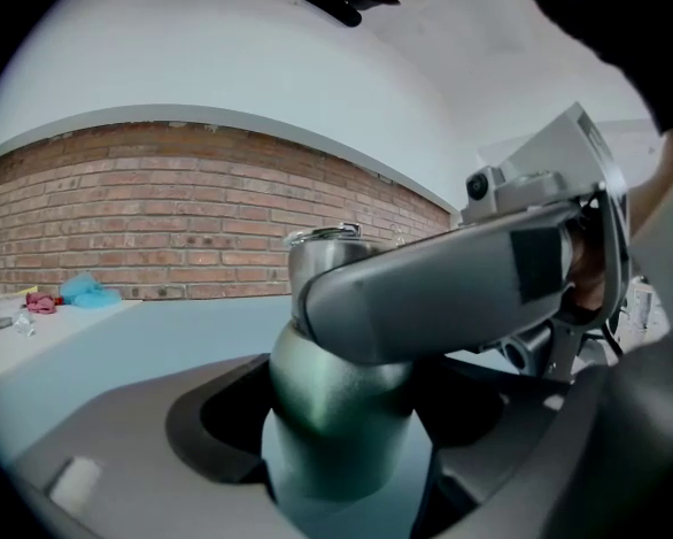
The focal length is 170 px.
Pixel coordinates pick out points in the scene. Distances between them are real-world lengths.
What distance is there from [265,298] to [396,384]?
1.959 feet

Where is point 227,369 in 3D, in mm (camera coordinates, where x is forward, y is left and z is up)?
(77, 59, -53)

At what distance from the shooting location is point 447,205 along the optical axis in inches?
45.83

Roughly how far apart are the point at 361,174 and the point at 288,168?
1.277 ft

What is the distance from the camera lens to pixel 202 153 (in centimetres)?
48.2

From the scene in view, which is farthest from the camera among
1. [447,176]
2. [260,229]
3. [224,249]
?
[447,176]

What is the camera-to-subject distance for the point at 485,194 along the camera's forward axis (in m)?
0.083

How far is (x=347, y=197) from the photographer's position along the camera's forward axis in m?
0.811

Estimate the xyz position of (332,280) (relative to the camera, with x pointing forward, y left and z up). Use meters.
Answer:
(0.077, 0.002, -0.005)

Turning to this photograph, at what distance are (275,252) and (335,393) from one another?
0.628 m

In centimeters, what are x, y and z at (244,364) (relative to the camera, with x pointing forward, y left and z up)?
(8.6, 5.4, -5.4)

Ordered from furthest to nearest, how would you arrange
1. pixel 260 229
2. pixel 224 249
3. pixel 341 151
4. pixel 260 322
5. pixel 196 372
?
pixel 341 151 > pixel 260 229 > pixel 224 249 > pixel 260 322 > pixel 196 372

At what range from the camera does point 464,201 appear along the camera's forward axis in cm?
131.1

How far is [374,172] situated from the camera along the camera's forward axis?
2.882 ft

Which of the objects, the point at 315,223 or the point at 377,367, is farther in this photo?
the point at 315,223

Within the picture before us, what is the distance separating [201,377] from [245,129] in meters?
0.788

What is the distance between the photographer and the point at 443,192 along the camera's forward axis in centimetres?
108.9

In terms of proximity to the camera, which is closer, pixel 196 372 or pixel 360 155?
pixel 196 372

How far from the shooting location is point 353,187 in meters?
0.829

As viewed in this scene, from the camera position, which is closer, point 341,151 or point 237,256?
point 237,256

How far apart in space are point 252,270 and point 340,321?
0.608 m

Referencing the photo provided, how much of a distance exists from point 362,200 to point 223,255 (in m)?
0.683

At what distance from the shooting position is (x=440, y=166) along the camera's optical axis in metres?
1.080
